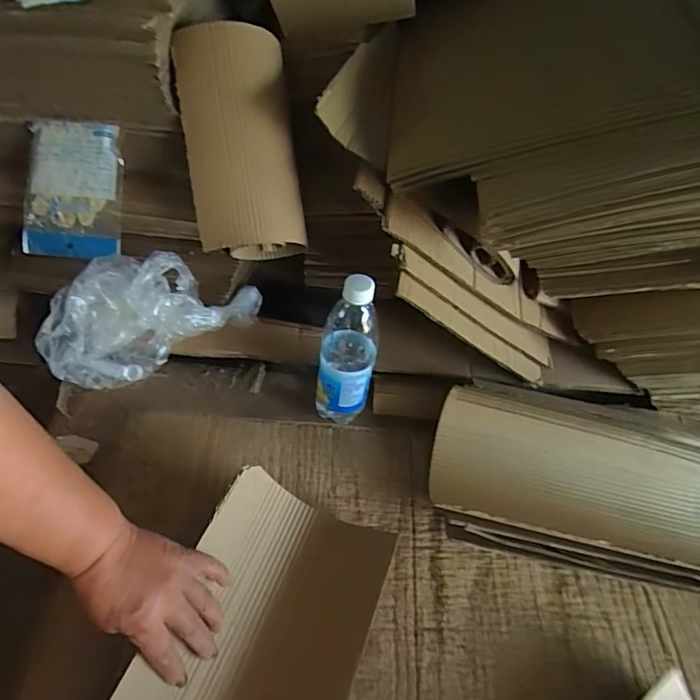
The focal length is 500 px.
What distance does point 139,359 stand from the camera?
2.164 feet

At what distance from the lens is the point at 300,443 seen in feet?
2.12

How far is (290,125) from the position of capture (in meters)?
0.67

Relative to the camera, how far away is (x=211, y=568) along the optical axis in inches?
18.47

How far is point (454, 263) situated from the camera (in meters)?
0.64

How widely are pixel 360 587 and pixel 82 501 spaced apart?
29.2cm

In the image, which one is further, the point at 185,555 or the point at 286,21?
the point at 286,21

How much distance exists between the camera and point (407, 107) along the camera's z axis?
3.257 feet

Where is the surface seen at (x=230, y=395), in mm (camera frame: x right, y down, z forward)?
(-164, 62, 678)

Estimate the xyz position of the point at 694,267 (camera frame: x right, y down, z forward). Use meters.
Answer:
(0.445, -0.106, 0.643)

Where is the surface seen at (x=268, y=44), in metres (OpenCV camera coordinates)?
(-0.105, -0.395, 0.643)

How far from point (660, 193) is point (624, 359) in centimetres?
25.6

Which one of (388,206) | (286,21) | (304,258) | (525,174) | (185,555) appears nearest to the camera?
(185,555)

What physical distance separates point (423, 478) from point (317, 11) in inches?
30.84

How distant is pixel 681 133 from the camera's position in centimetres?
48.4

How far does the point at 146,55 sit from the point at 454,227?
0.43 metres

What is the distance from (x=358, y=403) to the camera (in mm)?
636

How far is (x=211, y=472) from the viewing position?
605 mm

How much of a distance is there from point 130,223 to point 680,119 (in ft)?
2.11

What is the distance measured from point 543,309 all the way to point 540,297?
20mm

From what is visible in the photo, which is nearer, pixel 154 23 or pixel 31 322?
pixel 154 23

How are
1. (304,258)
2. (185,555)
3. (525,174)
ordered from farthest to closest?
(304,258), (525,174), (185,555)
